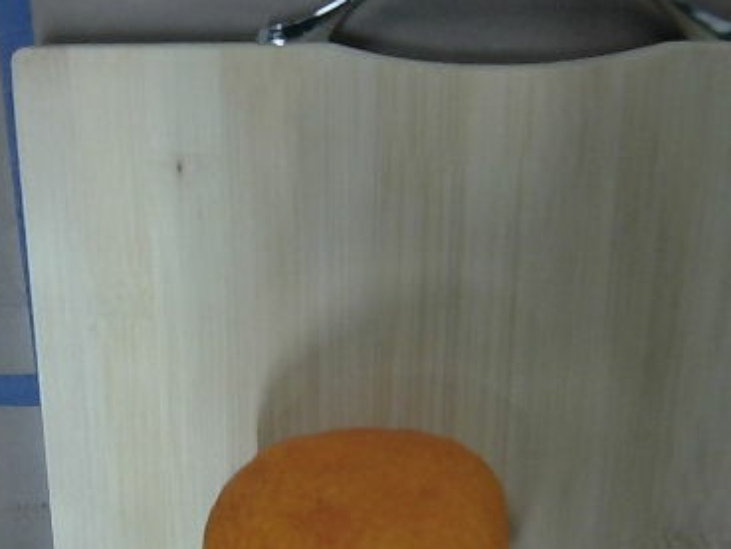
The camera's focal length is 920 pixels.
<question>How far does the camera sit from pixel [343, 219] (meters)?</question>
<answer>approximately 0.220 m</answer>
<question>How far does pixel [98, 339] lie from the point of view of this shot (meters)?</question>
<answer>approximately 0.233 m</answer>
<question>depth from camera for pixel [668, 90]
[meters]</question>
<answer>approximately 0.208 m</answer>
